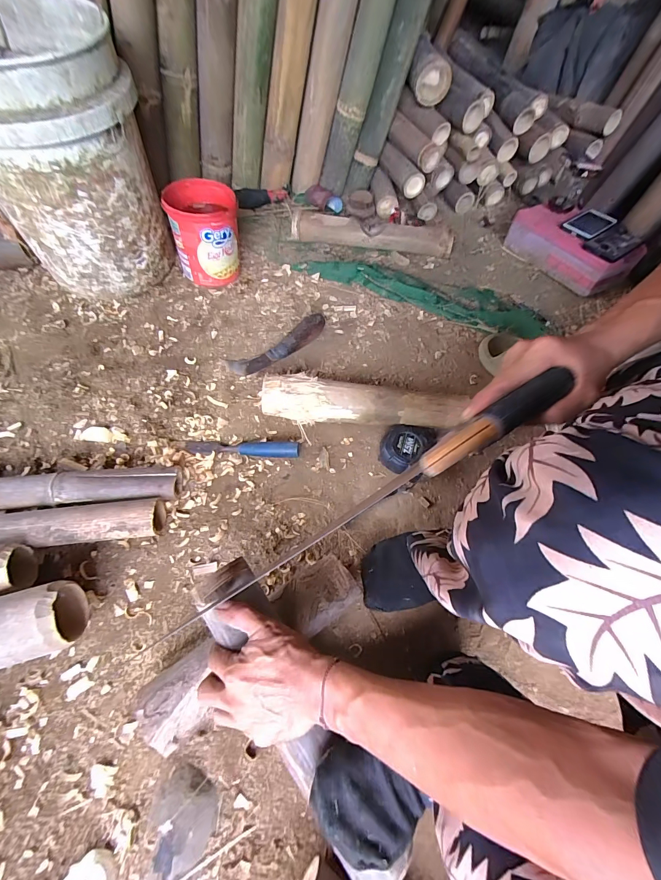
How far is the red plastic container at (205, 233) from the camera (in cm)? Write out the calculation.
Edges: (190, 177), (226, 286)
True size across the view ≈ 25.0 cm
Size in the image = √((226 - 190)² + (286 - 177)²) = 115 px
Focal length ≈ 350 px
Distance = focal length · true size / size in the image = 350 · 25.0 / 115 = 76.1 cm
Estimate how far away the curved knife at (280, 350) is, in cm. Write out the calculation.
Edges: (231, 372), (325, 320)
True size across the view ≈ 21.4 cm
Size in the image = √((325 - 231)² + (372 - 320)²) = 107 px
Distance = focal length · true size / size in the image = 350 · 21.4 / 107 = 70.0 cm
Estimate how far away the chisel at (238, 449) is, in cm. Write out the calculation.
Edges: (183, 449), (300, 449)
True size across the view ≈ 19.5 cm
Size in the image = 300 - 183 = 117 px
Distance = focal length · true size / size in the image = 350 · 19.5 / 117 = 58.3 cm
